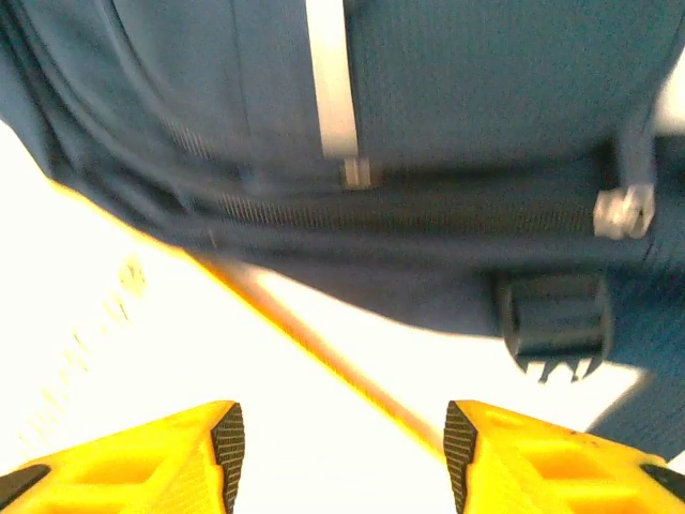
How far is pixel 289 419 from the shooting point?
7.02 inches

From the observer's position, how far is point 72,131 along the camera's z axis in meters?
0.131

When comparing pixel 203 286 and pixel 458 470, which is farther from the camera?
pixel 203 286

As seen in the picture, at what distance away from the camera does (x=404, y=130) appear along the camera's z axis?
4.59 inches

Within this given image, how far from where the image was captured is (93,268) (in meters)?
0.169

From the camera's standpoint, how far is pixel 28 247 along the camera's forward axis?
16.8 centimetres

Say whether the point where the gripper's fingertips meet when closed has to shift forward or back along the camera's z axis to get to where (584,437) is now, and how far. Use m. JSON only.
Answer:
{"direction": "back", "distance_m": 0.022}

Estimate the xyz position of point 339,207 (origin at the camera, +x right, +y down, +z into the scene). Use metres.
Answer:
(-0.001, -0.016, 0.128)

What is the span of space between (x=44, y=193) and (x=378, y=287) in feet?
0.447

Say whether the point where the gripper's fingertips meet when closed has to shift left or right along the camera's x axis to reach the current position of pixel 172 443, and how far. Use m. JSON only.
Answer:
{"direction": "left", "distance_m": 0.029}

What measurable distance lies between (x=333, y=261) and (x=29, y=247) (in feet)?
0.418

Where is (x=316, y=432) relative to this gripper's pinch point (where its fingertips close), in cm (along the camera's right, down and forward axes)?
(-1.2, 3.7, 8.6)

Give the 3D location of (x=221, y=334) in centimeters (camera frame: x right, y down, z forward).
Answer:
(-5.0, 3.0, 17.2)

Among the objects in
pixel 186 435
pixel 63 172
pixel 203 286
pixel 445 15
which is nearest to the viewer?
pixel 186 435

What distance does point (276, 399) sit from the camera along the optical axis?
6.97 inches

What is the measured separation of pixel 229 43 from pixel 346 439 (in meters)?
0.154

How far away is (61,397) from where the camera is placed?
179 mm

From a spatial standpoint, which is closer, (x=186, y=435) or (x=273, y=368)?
(x=186, y=435)

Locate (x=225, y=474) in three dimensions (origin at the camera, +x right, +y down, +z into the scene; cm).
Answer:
(-2.3, 4.2, 8.3)

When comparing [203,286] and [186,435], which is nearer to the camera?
[186,435]

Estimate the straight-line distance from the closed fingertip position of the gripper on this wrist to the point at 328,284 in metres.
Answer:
0.056

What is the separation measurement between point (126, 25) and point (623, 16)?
0.437 feet

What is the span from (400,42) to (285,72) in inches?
1.24

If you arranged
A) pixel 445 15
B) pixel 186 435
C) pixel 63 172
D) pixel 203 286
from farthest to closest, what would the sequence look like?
pixel 203 286
pixel 63 172
pixel 445 15
pixel 186 435

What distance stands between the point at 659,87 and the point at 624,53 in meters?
0.016

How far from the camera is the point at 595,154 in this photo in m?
0.123

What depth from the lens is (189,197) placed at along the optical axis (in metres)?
0.132
